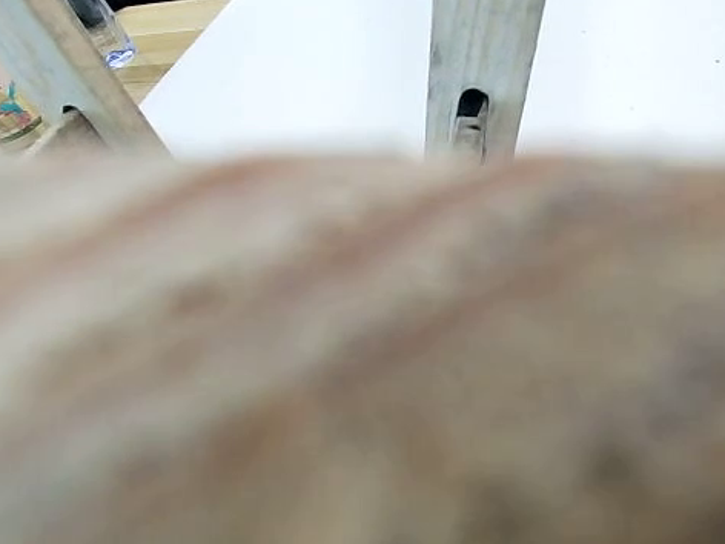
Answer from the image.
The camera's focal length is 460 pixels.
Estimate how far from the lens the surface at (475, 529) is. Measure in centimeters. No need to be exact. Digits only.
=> 4
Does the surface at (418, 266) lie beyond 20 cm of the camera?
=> No.
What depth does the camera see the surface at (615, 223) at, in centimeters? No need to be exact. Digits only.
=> 7
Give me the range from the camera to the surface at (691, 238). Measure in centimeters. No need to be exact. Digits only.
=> 7
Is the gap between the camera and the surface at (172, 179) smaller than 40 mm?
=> No.
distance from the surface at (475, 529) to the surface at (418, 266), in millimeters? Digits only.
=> 36
